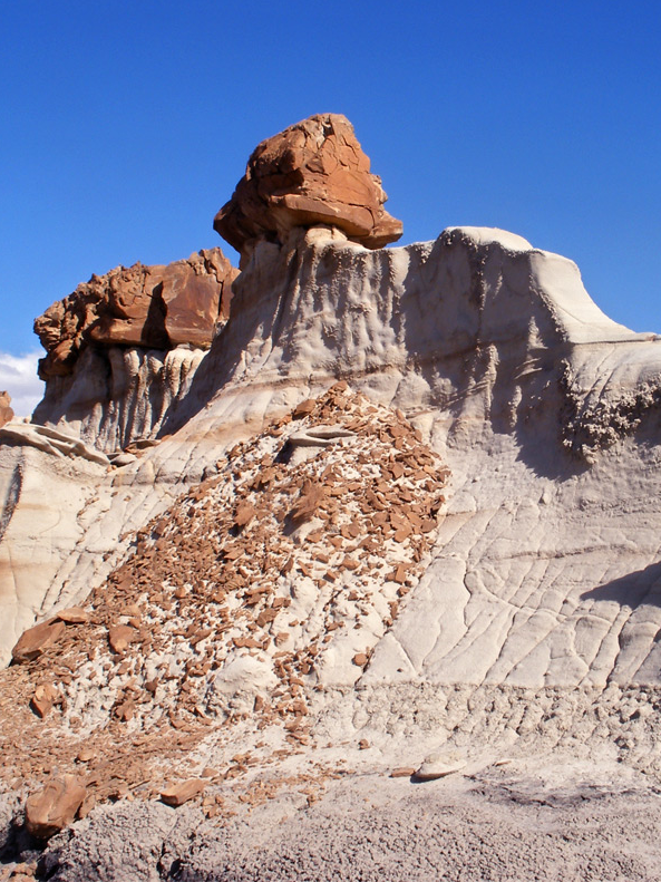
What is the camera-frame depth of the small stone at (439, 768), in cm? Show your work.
Edges: (414, 771), (466, 761)
Real size across the view ≈ 34.3 cm
Size in the image = √((466 − 414)² + (771 − 761)²) = 53 px
Focal length ≈ 970 px
Distance from the camera = focal length × real size / size in the image = 970 × 34.3 / 53 = 627.8 cm
